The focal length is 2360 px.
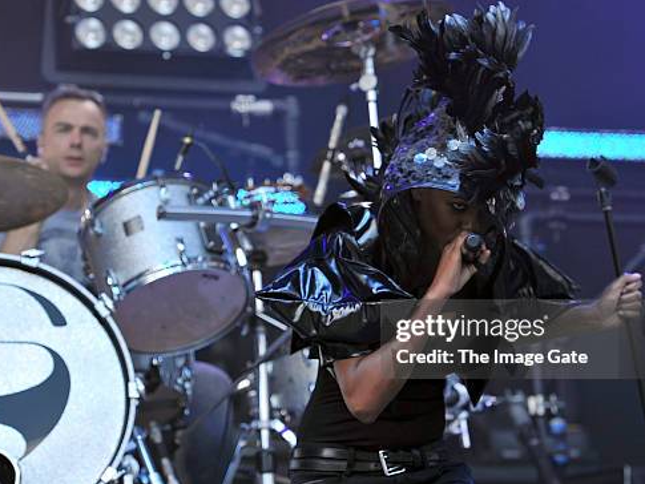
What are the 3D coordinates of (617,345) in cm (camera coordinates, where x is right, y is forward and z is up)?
(80, 637, -28)

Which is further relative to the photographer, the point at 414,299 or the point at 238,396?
the point at 238,396

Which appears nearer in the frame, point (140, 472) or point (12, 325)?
point (12, 325)

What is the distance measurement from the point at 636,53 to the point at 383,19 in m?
4.49

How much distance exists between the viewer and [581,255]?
45.6ft

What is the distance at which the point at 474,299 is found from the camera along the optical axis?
6323mm

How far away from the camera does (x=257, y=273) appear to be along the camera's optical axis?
986 centimetres

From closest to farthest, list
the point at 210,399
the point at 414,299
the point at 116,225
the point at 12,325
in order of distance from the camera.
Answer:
the point at 414,299
the point at 12,325
the point at 116,225
the point at 210,399

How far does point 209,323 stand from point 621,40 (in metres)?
5.51

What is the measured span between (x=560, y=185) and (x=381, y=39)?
3562 mm

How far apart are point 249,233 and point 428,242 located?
357cm

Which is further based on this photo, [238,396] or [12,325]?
[238,396]

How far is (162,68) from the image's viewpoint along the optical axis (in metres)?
14.2

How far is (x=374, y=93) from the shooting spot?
10514 millimetres

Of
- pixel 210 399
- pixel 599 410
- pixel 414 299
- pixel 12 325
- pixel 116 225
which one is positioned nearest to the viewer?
pixel 414 299

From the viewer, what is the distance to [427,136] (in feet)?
19.9

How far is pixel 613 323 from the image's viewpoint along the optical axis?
6240 millimetres

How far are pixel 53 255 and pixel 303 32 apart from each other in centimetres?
150

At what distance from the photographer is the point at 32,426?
7.16 m

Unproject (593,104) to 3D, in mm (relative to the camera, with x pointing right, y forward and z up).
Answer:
(1664, 14461, 844)

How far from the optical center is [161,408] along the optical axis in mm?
10070

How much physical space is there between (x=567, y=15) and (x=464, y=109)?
8506 millimetres

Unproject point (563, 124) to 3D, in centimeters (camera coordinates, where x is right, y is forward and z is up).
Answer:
(147, 1439, 72)
